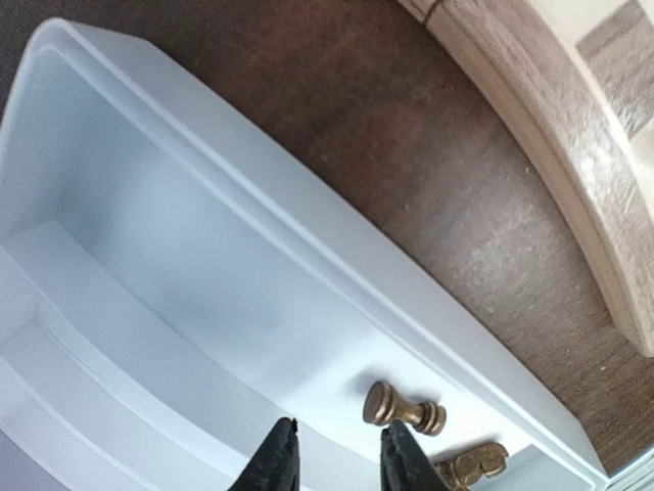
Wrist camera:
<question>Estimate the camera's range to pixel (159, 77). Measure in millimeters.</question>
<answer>72</answer>
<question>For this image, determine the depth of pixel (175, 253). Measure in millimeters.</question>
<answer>116</answer>
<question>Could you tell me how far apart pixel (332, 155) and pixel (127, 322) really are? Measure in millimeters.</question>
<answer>99</answer>
